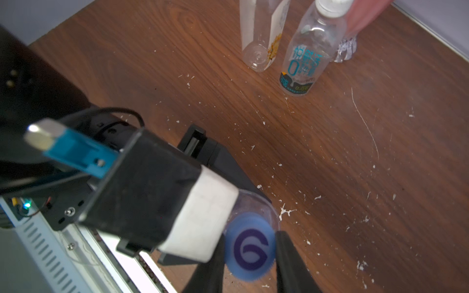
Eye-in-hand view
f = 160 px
Along the image's horizontal, which way should someone push the blue cap at pixel [250, 235] to move it toward the pink vase at pixel [365, 10], right or left?
right
Nudge the pink vase at pixel [365, 10] a little rightward in the picture: are the blue cap at pixel [250, 235] and the pink vase at pixel [365, 10] then further apart or closer together?
further apart
If a gradient fades the image to black at its bottom edge, which of the pink vase at pixel [365, 10] or the blue cap at pixel [250, 235] would be dimmed more?
the blue cap
If the camera fired its flash, would the blue cap at pixel [250, 235] catch more of that light than the pink vase at pixel [365, 10]?
yes
